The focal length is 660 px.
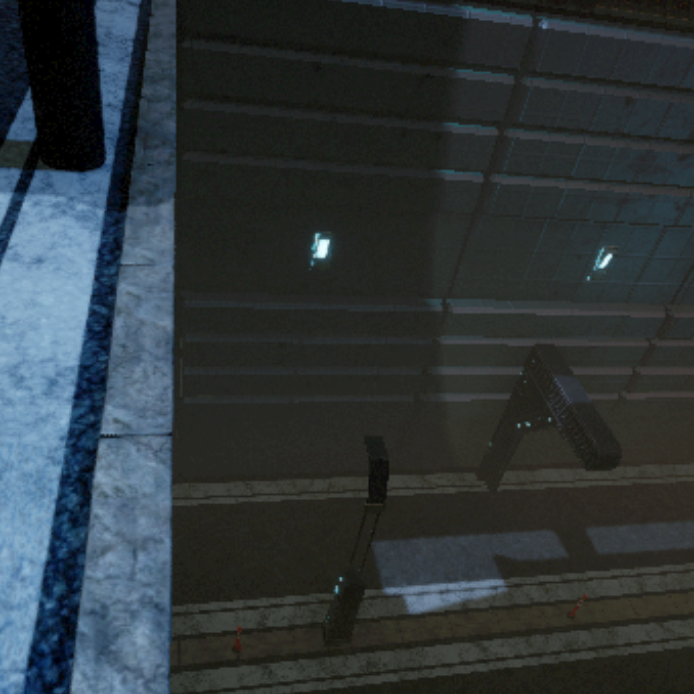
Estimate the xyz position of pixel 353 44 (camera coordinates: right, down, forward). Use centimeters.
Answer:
(10, -498, 1107)

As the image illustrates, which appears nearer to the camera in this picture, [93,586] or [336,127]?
[93,586]

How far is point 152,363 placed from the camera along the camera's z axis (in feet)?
9.62

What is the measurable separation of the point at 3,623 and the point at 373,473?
32.0 ft

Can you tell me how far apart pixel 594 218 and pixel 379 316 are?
16.6 feet

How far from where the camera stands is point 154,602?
2056mm

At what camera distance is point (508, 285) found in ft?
50.1

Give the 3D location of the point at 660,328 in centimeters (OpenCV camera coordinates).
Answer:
(808, -43, 1704)

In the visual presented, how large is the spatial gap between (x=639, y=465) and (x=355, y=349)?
442 inches

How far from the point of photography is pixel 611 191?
13.9m

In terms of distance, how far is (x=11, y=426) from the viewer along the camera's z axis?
2550mm

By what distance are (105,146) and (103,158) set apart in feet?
0.29

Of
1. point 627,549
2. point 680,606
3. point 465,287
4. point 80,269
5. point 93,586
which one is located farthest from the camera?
point 627,549

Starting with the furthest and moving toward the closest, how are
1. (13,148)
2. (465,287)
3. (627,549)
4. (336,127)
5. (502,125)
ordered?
(627,549)
(465,287)
(502,125)
(336,127)
(13,148)

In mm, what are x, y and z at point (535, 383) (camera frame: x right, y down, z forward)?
(4636, 948, 16165)

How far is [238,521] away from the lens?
16.7 m

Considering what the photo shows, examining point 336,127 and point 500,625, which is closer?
point 336,127

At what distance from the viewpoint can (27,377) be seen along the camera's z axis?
277cm

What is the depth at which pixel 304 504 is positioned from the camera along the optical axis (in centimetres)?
1741

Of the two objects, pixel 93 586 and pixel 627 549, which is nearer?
pixel 93 586

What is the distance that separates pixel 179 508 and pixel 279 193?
8.74 meters

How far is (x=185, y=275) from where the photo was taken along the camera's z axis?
1347cm

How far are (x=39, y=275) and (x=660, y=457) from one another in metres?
21.5
